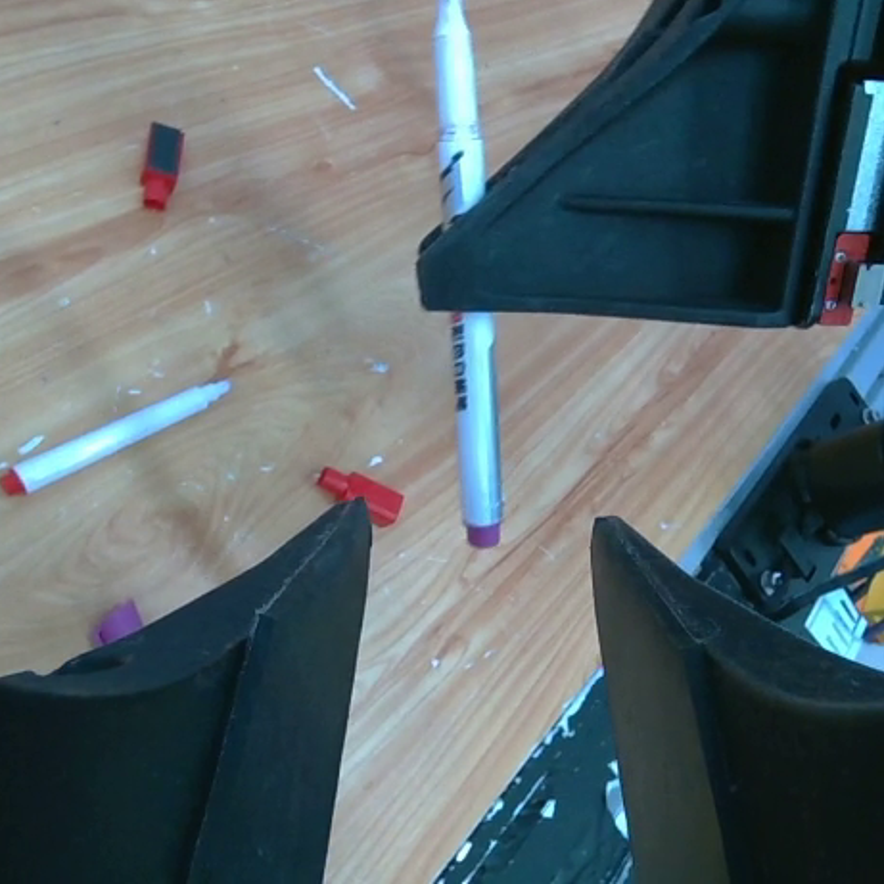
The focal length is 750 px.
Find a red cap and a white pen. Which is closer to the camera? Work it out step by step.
Red cap: at (382, 495), depth ≈ 29.8 cm
White pen: at (83, 451), depth ≈ 24.8 cm
Comparison: 24.8 < 29.8
Closer to the camera: white pen
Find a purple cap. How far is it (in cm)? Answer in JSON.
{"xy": [127, 610], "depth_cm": 24.3}
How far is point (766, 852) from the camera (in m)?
0.062
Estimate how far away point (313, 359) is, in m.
0.312
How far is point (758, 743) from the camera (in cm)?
5.6
